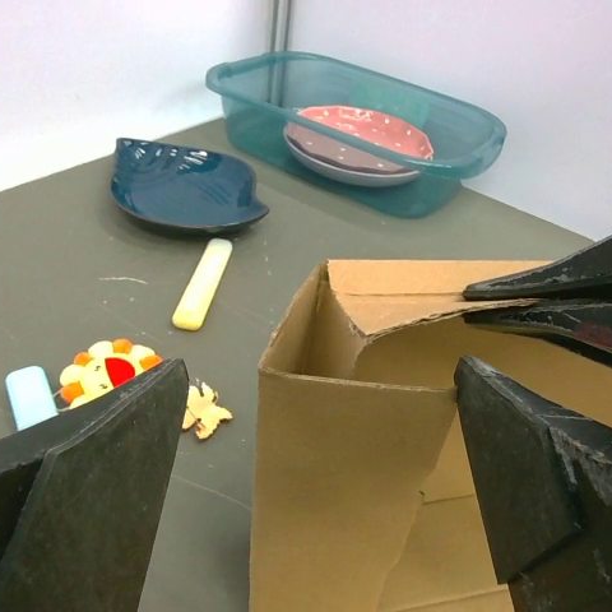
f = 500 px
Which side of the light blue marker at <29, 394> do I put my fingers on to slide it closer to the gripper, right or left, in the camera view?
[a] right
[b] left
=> [b]
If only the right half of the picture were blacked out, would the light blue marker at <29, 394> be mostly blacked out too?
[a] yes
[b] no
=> [b]
